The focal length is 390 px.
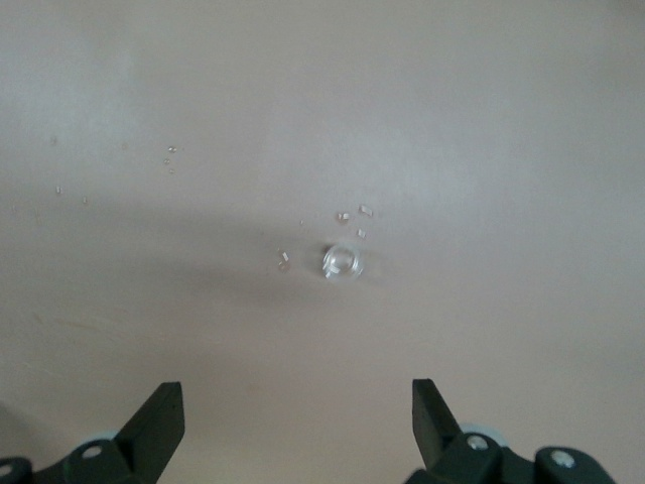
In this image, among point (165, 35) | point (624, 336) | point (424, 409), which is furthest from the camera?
point (624, 336)

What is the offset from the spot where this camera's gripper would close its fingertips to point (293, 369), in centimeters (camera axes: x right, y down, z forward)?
(-3.7, 13.2, 43.1)

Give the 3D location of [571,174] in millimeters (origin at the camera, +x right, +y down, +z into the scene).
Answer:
(350, -98, 548)

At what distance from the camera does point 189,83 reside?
54.4 cm

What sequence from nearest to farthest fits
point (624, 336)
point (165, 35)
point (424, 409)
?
point (424, 409) → point (165, 35) → point (624, 336)

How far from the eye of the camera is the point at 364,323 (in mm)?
583

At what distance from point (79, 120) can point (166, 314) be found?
306 mm

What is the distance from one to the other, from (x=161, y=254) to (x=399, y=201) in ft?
1.17

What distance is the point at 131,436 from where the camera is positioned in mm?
114

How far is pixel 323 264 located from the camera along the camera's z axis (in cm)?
57.3

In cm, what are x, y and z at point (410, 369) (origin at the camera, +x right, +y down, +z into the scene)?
(13.0, 19.1, 59.1)

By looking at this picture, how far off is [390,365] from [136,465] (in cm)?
51.3

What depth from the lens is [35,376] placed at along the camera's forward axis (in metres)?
0.60

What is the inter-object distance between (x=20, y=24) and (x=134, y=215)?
29.9cm

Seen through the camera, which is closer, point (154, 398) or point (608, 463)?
point (154, 398)

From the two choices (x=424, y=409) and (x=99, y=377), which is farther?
(x=99, y=377)

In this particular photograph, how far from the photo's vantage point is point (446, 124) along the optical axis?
0.54 m

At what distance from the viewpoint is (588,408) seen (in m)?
0.59

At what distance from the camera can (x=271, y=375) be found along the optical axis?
0.60m

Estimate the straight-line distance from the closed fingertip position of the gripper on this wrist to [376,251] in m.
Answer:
0.42

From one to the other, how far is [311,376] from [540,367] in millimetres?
348

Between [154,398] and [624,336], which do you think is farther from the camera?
[624,336]

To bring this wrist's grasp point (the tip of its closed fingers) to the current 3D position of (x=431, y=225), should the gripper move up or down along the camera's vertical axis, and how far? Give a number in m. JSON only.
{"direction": "up", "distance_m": 0.086}

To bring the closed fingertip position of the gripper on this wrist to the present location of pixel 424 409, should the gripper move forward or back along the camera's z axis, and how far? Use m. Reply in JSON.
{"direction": "back", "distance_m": 0.032}

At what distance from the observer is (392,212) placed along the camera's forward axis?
22.09 inches

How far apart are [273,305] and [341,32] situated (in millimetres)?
396

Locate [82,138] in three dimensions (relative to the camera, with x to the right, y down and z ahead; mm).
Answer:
(-349, -151, 556)
